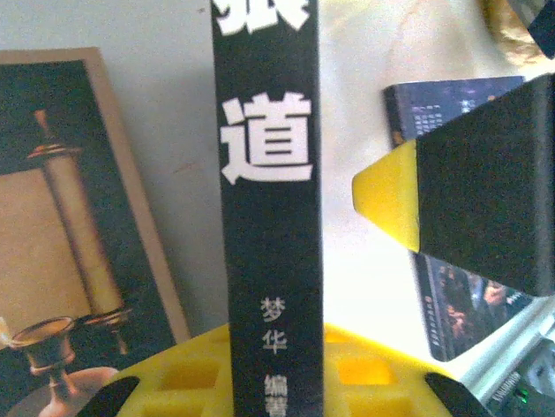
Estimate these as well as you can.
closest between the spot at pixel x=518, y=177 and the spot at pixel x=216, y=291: spot at pixel x=518, y=177
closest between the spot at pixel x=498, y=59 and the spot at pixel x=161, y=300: spot at pixel x=161, y=300
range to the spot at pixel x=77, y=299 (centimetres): 13.0
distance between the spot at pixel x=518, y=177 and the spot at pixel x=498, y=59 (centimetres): 33.8
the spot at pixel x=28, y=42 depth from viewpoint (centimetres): 13.9
